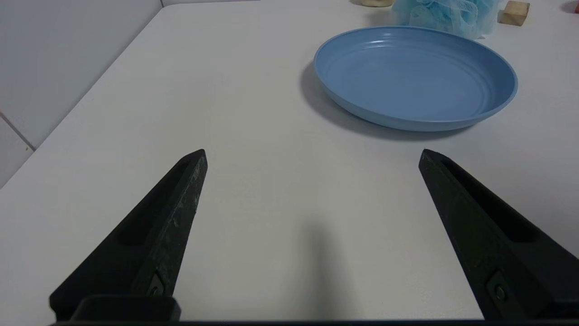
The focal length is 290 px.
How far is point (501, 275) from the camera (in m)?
0.08
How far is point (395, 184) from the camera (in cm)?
23.4
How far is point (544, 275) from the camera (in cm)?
6.6
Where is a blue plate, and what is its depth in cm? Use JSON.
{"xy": [416, 77], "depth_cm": 33.1}
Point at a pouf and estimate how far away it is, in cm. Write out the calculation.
Pixel: (445, 16)
Opposite edges: (396, 19), (496, 19)
Size in pixels = 496 - 396 = 100 px
Physical size ~ 12.6 cm
Distance from the camera = focal length * physical size / size in pixels = 290 * 12.6 / 100 = 36.5 cm
